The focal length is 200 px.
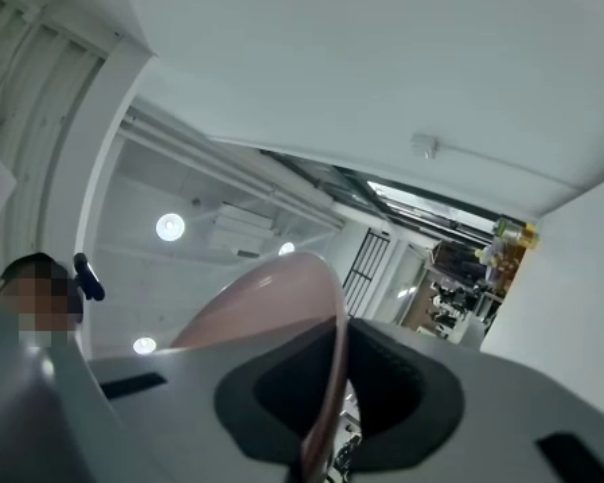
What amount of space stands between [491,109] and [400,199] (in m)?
2.515

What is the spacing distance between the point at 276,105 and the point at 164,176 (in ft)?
12.186

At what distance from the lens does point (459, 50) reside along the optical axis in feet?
0.652

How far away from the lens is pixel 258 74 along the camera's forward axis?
658 mm

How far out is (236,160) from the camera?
11.565 ft

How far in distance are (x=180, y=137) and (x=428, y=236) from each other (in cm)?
497.4

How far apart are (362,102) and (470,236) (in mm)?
2826

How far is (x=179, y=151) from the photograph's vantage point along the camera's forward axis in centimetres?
287.2

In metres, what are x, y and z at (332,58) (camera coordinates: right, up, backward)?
(0.057, 0.485, -0.412)

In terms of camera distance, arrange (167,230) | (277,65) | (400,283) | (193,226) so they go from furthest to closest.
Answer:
(400,283) → (193,226) → (167,230) → (277,65)

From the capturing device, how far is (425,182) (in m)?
0.842

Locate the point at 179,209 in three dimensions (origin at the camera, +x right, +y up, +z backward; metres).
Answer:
(-2.557, 0.609, -4.042)

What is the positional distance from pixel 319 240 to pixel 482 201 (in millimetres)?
6085

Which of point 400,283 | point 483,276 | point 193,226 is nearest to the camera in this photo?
point 483,276

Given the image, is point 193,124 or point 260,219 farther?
point 260,219

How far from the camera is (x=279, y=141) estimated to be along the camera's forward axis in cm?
152.7

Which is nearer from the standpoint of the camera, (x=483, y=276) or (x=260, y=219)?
(x=483, y=276)

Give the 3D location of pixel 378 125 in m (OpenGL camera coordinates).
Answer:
(0.267, 0.427, -0.630)

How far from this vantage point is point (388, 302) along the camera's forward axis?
209.92 inches

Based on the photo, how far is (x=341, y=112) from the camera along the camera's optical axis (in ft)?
2.202

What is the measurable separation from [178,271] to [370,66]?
5.325 metres

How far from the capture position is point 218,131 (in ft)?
7.097

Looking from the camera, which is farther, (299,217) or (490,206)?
(299,217)
